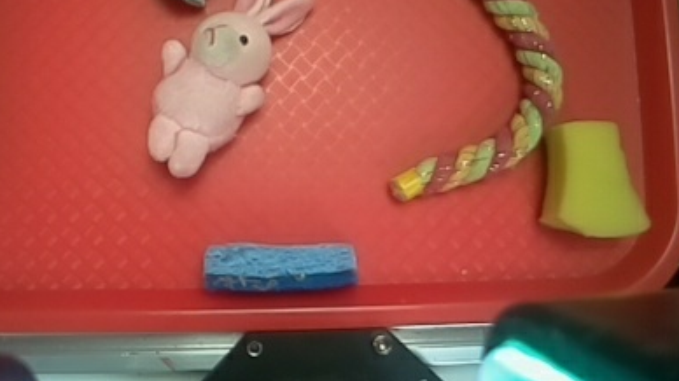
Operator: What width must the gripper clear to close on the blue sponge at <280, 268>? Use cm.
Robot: 2.1 cm
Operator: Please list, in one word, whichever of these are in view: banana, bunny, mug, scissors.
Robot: Bunny
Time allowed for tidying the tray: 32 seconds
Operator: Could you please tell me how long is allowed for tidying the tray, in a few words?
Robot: 32 seconds
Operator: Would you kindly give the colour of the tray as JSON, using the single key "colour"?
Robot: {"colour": "red"}
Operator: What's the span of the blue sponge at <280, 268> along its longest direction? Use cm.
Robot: 6.9 cm
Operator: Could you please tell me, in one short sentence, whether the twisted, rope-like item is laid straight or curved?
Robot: The twisted, rope-like item is curved.
